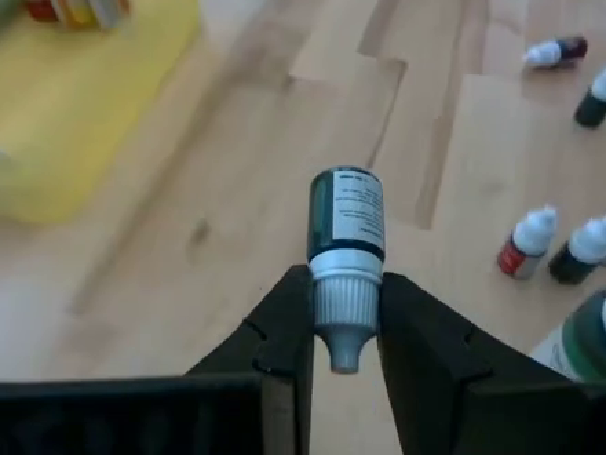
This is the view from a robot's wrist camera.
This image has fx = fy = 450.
Query: Determine the length of the small dark bottle. Use cm.
Result: Roughly 4.8 cm.
Query: What gripper opening do I need for the small dark bottle in cm?
Result: Roughly 1.6 cm.
